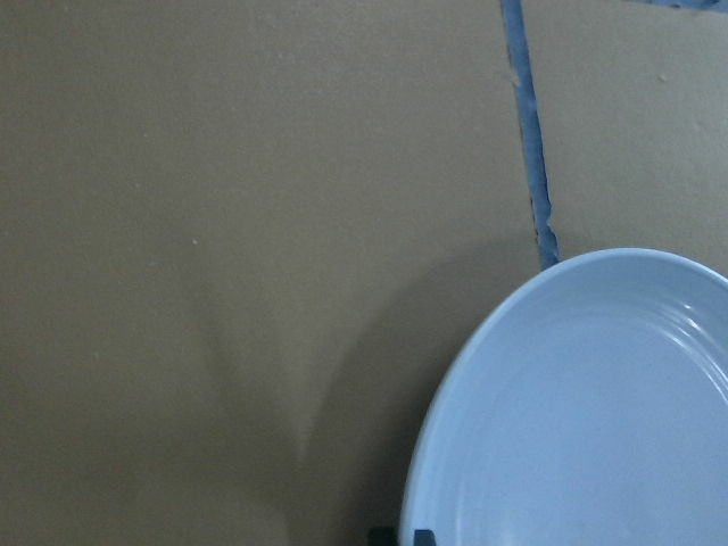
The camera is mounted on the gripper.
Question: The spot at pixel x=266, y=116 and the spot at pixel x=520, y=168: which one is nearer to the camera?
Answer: The spot at pixel x=266, y=116.

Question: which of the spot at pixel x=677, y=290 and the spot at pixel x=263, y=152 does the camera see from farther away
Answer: The spot at pixel x=677, y=290.

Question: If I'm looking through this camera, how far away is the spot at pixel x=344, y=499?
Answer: 170 mm.

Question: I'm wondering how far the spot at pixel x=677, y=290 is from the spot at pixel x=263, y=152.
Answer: 162 mm.

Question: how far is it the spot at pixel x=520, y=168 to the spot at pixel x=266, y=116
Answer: 100 mm.

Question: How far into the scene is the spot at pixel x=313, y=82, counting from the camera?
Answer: 180 mm.

